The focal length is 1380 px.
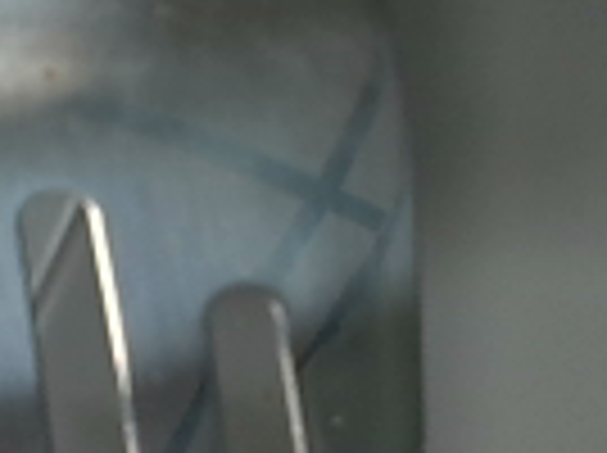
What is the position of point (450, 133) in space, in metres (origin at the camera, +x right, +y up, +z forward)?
(0.014, 0.009, 0.136)

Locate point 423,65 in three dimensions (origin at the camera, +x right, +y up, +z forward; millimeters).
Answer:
(11, 15, 131)

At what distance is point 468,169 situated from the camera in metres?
0.138

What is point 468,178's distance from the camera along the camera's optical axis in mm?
139

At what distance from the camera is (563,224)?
0.471ft

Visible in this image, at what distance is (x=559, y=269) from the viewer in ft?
0.480

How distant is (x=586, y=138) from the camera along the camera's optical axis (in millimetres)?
139

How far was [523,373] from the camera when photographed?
152mm

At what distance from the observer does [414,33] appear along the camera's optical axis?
13.0 centimetres

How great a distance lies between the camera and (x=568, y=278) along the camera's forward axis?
147 millimetres

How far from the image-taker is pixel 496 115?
13.6cm
